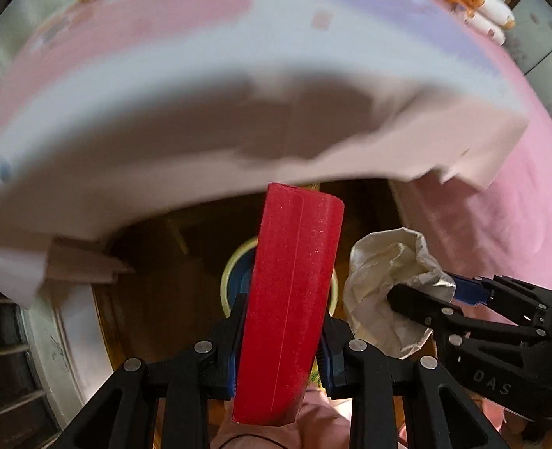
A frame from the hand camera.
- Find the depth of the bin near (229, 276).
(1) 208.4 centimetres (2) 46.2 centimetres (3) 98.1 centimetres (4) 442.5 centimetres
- (2) 46.2 centimetres
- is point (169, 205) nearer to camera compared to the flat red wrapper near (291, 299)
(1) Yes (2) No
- (2) No
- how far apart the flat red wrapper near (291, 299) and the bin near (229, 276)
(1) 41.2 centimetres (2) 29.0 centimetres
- (1) 41.2 centimetres
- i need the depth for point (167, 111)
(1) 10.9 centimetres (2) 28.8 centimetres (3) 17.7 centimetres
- (1) 10.9 centimetres
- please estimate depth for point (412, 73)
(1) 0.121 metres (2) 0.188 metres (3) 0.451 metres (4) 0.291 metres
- (1) 0.121 metres
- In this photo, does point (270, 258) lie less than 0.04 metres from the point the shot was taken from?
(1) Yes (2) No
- (2) No
